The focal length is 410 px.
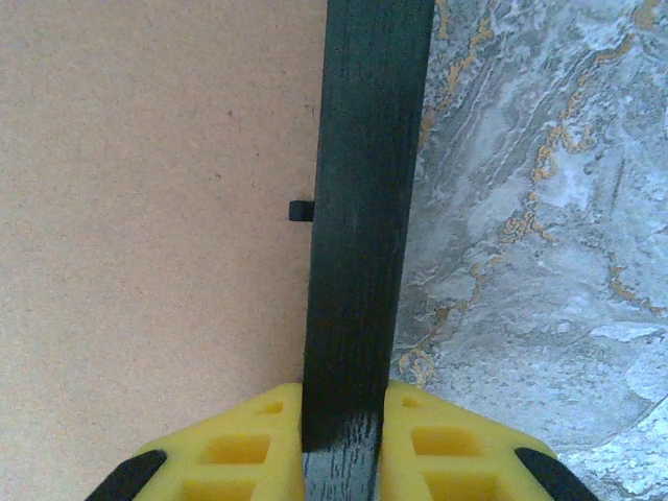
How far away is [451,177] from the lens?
97mm

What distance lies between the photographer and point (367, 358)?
0.08 metres

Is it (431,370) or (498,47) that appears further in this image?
(431,370)

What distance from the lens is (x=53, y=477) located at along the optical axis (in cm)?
14.0

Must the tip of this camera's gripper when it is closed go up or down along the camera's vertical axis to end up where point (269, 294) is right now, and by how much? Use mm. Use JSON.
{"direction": "up", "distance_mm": 23}

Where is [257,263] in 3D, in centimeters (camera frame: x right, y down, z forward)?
(-2.1, 0.3, 11.0)

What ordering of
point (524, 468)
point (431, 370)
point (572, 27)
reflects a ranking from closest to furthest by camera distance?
point (524, 468)
point (572, 27)
point (431, 370)

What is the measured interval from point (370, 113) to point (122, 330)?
9.7 cm

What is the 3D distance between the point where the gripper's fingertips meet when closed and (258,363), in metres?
0.03

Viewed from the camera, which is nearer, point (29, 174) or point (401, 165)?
point (401, 165)

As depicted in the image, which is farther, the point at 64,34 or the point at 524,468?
the point at 64,34

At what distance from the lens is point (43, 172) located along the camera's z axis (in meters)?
0.11

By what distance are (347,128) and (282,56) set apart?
0.113 ft

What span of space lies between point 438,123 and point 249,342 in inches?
3.03

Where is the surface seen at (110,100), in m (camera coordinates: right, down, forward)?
(-0.058, -0.039, 0.105)

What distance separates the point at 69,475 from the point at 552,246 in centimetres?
16.9

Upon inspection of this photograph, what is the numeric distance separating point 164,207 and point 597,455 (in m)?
0.14

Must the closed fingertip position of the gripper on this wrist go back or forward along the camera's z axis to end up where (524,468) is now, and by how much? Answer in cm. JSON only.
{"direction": "back", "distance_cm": 3.6}

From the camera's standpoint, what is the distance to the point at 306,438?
0.09 m

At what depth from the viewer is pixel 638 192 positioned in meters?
0.09

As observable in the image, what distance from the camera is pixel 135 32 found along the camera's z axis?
0.10 m

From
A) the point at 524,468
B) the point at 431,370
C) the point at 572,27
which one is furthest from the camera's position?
the point at 431,370

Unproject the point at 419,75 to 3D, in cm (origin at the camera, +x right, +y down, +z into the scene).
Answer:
(1.5, -3.1, 7.3)

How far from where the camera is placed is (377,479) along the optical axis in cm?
9.1

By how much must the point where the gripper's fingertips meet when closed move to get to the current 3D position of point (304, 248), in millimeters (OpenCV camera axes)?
(-9, -36, 14)

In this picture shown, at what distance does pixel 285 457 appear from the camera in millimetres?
62

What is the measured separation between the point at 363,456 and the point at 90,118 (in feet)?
0.36
